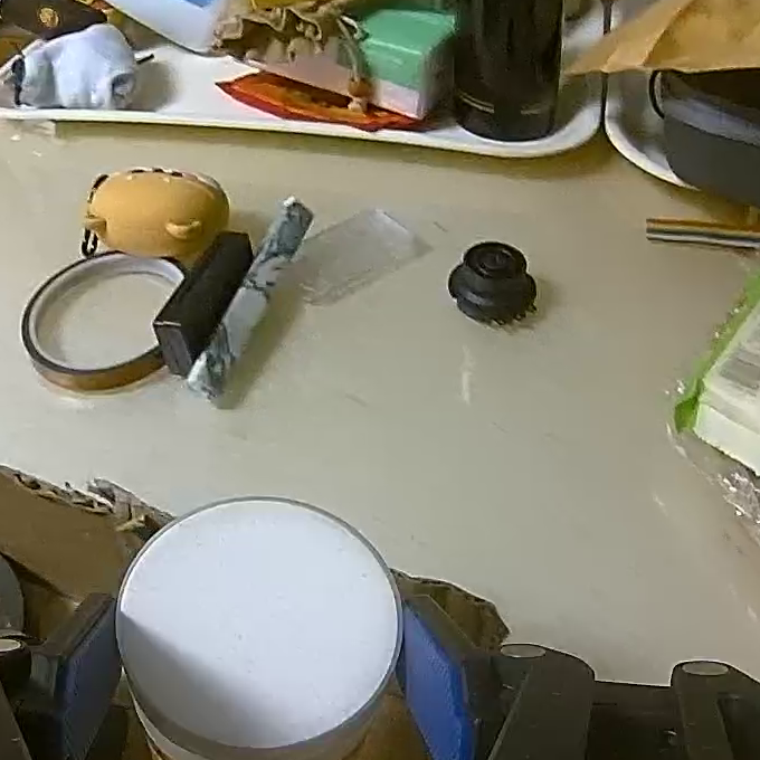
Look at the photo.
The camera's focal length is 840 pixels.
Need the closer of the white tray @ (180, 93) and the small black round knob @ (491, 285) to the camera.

It's the small black round knob.

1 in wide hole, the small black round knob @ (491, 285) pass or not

No

